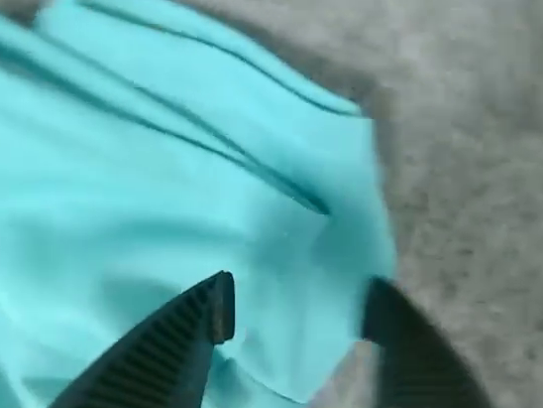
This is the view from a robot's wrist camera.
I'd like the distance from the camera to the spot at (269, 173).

Approx. 131 mm

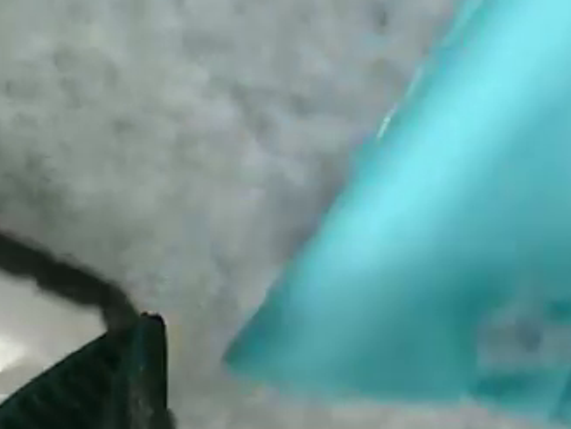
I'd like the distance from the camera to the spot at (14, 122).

Approx. 138 mm

